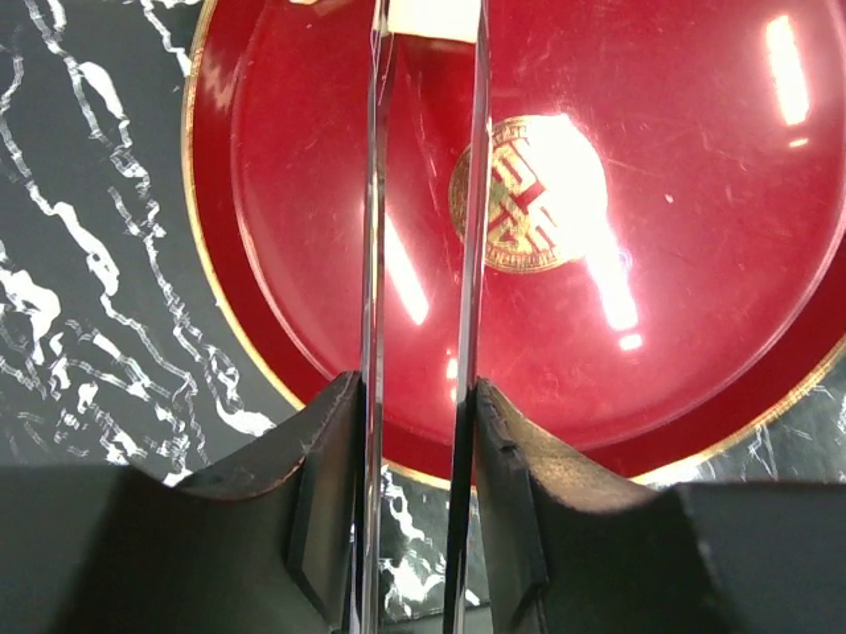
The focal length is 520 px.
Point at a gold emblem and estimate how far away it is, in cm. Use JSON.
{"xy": [538, 155], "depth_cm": 22.7}
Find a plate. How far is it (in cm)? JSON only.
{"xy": [665, 307], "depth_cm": 24.6}
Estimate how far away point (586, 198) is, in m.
0.232
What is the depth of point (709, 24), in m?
0.202
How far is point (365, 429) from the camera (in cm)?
13.8
